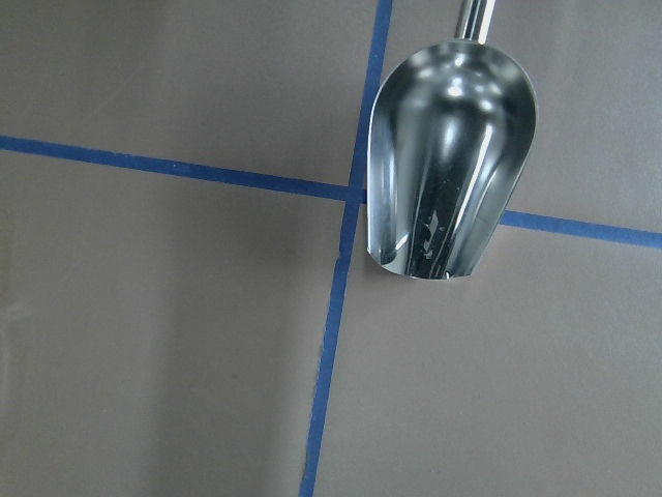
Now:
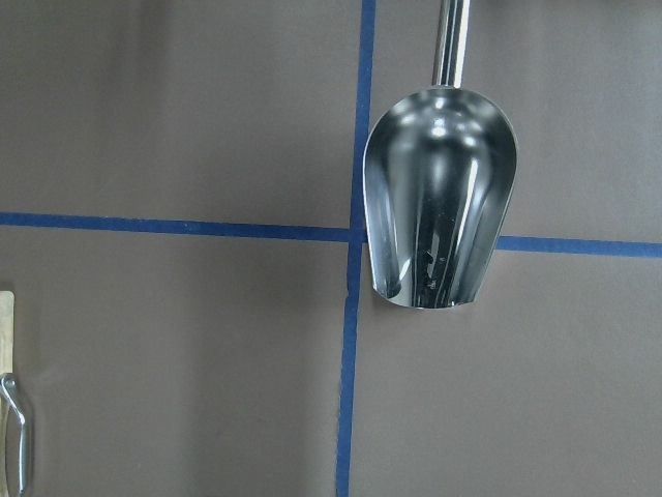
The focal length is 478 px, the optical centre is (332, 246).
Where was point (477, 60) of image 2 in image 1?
[503, 19]
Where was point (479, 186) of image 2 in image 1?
[490, 155]
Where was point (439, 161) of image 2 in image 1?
[451, 123]
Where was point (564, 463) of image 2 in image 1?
[540, 448]
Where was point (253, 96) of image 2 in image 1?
[259, 33]
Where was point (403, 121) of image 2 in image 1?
[419, 75]
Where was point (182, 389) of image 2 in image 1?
[157, 337]
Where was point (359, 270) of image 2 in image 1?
[353, 232]
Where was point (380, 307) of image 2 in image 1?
[371, 272]
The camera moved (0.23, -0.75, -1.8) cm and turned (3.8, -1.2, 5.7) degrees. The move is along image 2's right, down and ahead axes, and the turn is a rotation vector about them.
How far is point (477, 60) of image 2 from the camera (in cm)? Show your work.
In image 1: (503, 19)
Lens distortion: small
With the camera's turn undone = (503, 19) rotated by (-3.8, 1.2, -5.7) degrees = (488, 39)
Shift in y = 39 - 60 = -21 px
Pixels from centre = 39 - 246 = -207 px
Depth = (focal length × move down - pixels from centre × move ahead) / shift = (478 × (-0.75) - (-207) × (-1.8)) / (-21) = (-358.5 - 372.6) / (-21) = -731.1 / (-21) = 34.8 cm
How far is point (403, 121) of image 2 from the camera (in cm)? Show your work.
In image 1: (419, 75)
Lens distortion: small
With the camera's turn undone = (419, 75) rotated by (-3.8, 1.2, -5.7) degrees = (412, 101)
Shift in y = 101 - 121 = -20 px
Pixels from centre = 101 - 246 = -145 px
Depth = (focal length × move down - pixels from centre × move ahead) / shift = (478 × (-0.75) - (-145) × (-1.8)) / (-20) = (-358.5 - 261) / (-20) = -619.5 / (-20) = 31.0 cm
